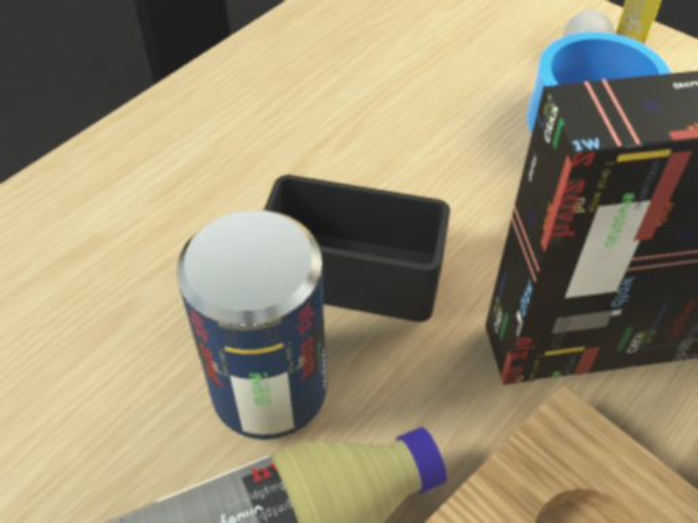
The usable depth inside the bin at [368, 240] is 4.8 cm.
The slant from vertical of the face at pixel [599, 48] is 0 deg.
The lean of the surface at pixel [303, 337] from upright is 0 deg.
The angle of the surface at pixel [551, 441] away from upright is 90 deg.
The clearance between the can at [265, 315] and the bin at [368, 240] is 3.2 cm.
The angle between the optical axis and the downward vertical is 38 deg.
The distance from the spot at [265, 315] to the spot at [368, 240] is 18.3 cm.
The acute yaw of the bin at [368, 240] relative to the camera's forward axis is 77 deg.
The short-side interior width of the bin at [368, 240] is 4.8 cm.
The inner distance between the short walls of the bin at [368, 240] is 10.1 cm.
